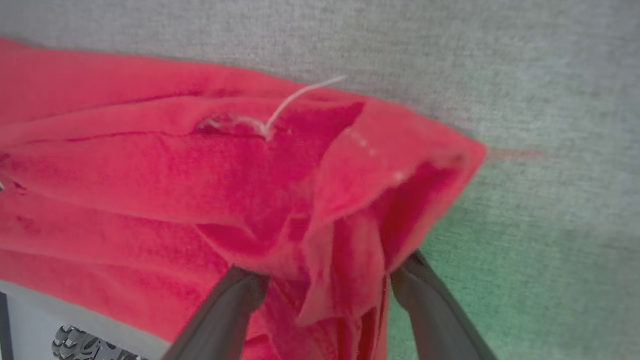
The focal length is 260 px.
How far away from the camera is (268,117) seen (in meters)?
0.084

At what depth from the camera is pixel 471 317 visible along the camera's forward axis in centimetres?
9.2

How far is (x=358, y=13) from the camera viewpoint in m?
0.083

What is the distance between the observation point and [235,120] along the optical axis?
0.286 feet

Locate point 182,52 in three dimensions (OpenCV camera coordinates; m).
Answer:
(-0.053, -0.049, 0.101)

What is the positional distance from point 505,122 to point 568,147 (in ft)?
0.064

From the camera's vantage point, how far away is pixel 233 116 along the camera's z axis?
3.40 inches

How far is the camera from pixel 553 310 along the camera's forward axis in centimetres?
8.3

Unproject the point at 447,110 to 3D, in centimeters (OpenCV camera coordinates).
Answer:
(4.0, -2.2, 8.1)

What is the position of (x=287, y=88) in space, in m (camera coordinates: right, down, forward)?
(-0.011, -0.031, 0.089)

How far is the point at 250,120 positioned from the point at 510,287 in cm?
10.3

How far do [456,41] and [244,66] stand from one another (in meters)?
0.071

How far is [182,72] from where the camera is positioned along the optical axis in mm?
95

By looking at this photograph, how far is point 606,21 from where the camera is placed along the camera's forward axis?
0.068 m

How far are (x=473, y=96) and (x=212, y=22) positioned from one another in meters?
0.094

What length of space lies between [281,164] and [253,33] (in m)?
0.048

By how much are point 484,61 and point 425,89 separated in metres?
0.018

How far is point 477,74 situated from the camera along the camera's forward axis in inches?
3.05
